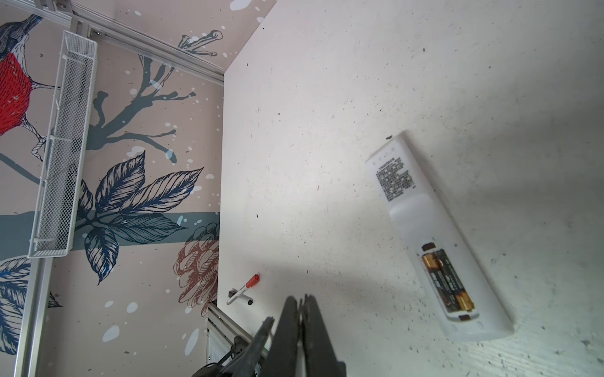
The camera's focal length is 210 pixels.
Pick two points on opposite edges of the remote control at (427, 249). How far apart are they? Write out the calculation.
Physical span ≈ 4.9 cm
Opposite edges: (410, 259), (459, 231)
Span in the image = sqrt((459 - 410)^2 + (259 - 231)^2) = 56 px
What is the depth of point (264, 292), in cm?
43.9
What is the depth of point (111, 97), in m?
0.58
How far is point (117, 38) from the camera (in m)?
0.58
